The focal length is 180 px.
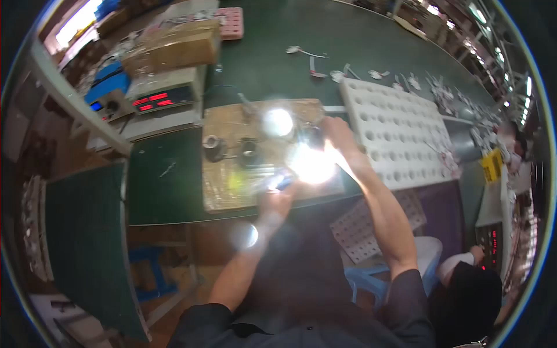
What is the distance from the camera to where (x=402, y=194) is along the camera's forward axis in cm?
82.1

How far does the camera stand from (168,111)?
0.414 metres

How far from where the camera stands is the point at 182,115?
0.427 metres

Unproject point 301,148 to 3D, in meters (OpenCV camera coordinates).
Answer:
(0.063, -0.060, 0.429)

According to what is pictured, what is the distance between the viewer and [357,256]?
41.12 inches

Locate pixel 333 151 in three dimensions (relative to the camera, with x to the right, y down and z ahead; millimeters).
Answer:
(152, -58, 450)

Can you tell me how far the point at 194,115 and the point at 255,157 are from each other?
0.217 metres

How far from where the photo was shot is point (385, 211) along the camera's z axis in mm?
281

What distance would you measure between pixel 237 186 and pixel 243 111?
0.629 feet

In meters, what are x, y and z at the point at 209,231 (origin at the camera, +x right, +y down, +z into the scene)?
(-0.363, 0.315, 0.901)

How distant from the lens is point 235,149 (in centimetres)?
41.5

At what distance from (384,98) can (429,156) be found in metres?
0.266

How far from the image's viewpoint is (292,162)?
42.3 cm

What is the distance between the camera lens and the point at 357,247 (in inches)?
40.73

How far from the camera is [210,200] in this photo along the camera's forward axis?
0.387 metres
